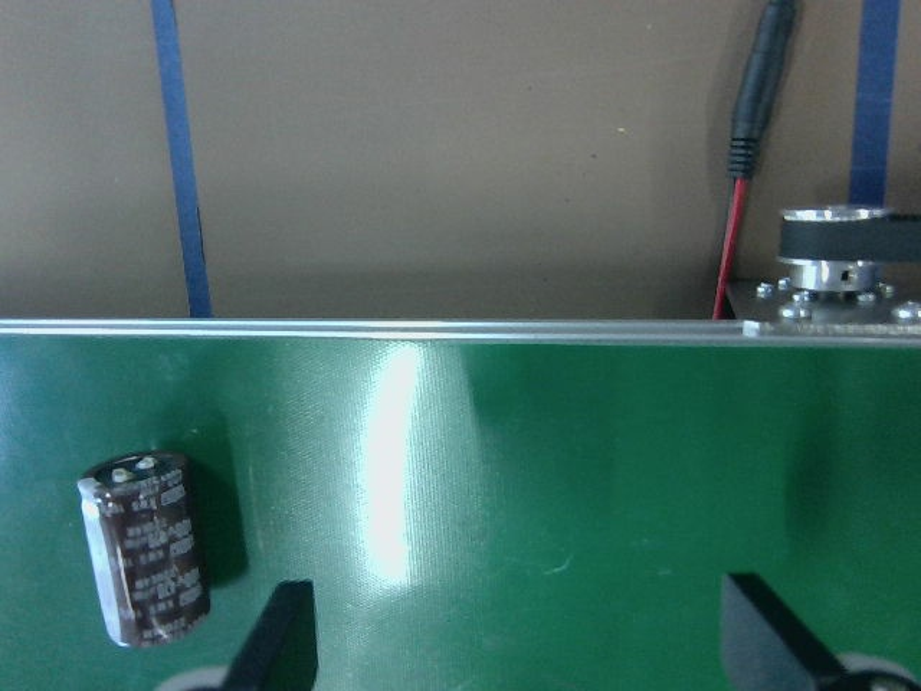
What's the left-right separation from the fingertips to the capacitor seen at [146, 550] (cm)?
The lateral shift required before the jaws line up with the capacitor seen at [146, 550] is 10.4 cm left.

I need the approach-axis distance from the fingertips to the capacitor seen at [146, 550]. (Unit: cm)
Only counting the approach direction, the capacitor seen at [146, 550] is forward of the fingertip plane by 3.3 cm.

